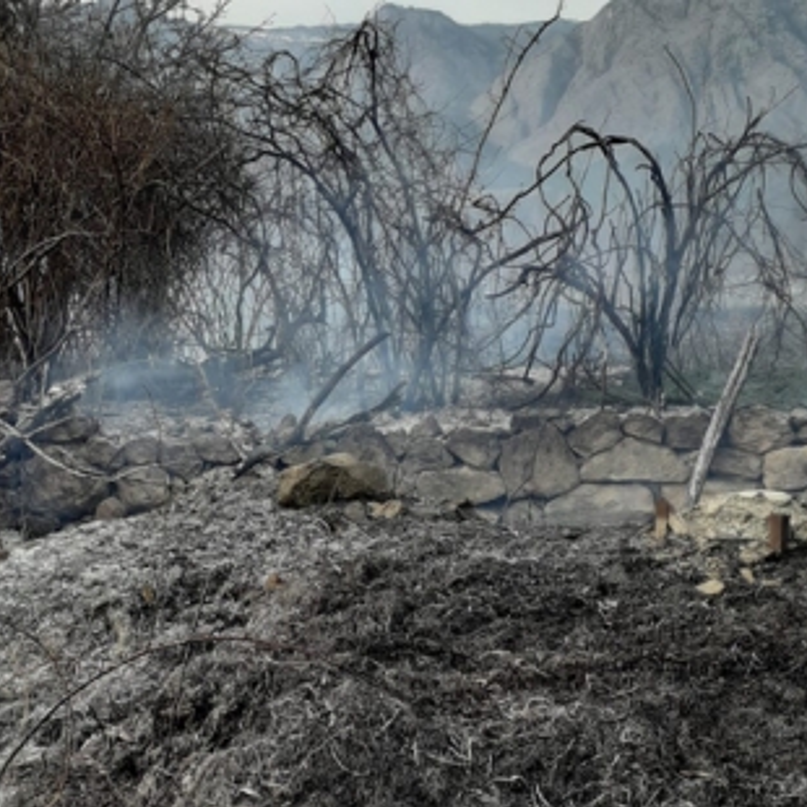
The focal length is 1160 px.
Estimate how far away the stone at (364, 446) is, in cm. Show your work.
Edge pixels: (338, 439), (399, 463)
Real span ≈ 37.8 cm
Span in the image = √((399 − 338)² + (463 − 439)²) = 66 px
Distance = focal length × real span / span in the image = 1160 × 37.8 / 66 = 664.4 cm
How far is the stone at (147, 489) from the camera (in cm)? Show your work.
Edge pixels: (115, 489), (171, 489)
Real span ≈ 30.0 cm
Span in the image = 171 − 115 = 56 px
Distance = focal length × real span / span in the image = 1160 × 30.0 / 56 = 621.4 cm
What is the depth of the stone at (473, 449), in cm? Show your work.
Edge pixels: (446, 446), (501, 446)
Real span ≈ 32.0 cm
Span in the image = 501 − 446 = 55 px
Distance = focal length × real span / span in the image = 1160 × 32.0 / 55 = 674.9 cm
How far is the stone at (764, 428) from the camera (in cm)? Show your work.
Edge pixels: (726, 433), (793, 433)
Real span ≈ 37.1 cm
Span in the image = 793 − 726 = 67 px
Distance = focal length × real span / span in the image = 1160 × 37.1 / 67 = 642.3 cm
